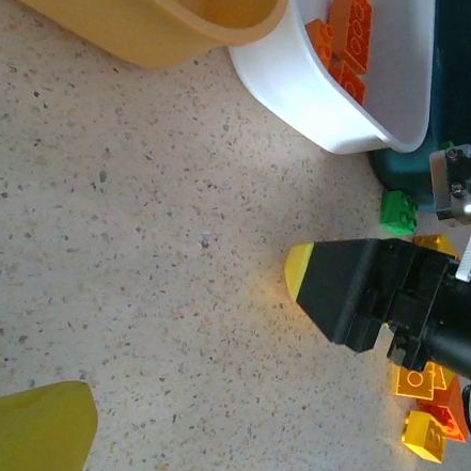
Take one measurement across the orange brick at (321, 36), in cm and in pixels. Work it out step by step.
Physical span ≈ 2.6 cm
Opposite edges: (315, 20), (330, 57)
Span in pixels = √((330 − 315)² + (57 − 20)²) = 40 px
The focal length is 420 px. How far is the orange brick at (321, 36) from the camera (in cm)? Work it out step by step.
Depth = focal length × physical span ÷ span in pixels = 420 × 2.6 ÷ 40 = 27.3 cm
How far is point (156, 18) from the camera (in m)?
0.154
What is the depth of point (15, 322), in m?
0.162
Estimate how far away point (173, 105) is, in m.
0.224
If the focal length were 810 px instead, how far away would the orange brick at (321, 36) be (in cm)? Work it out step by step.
Depth = focal length × physical span ÷ span in pixels = 810 × 2.6 ÷ 40 = 52.6 cm
